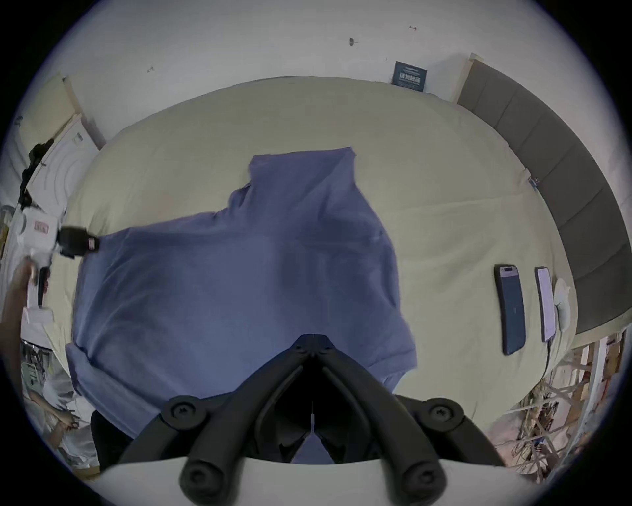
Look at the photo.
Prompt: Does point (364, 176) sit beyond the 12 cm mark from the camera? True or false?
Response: True.

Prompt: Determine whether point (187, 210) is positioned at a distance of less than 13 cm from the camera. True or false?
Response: False.

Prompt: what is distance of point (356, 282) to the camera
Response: About 20.4 cm.

